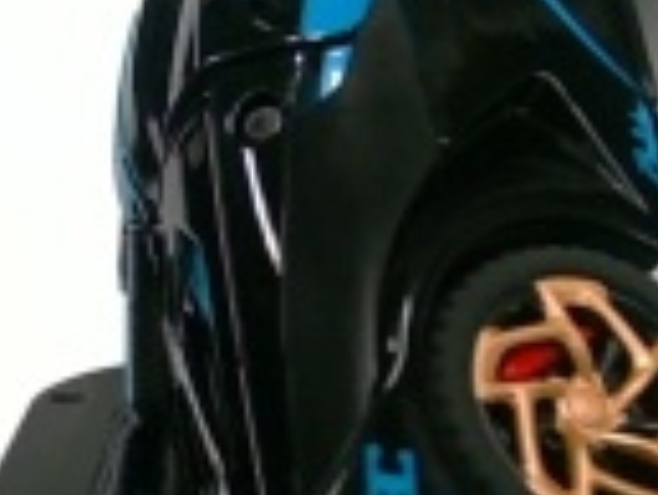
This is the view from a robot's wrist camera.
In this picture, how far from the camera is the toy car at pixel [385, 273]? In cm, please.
7.1cm
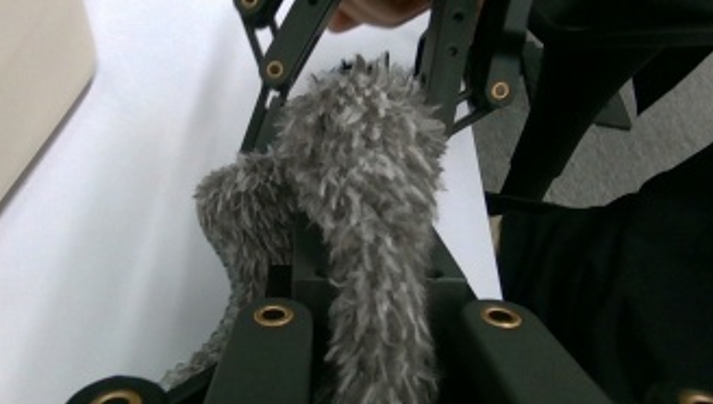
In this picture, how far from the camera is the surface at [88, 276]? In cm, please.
22.7cm
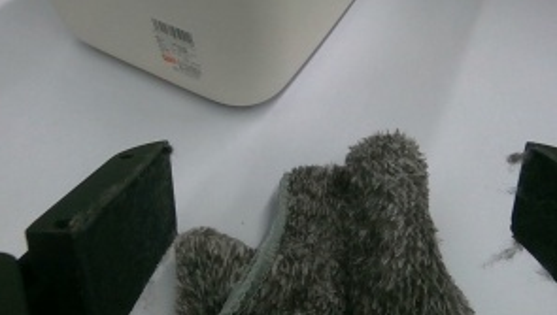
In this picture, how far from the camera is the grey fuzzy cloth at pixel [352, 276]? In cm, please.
16.2cm
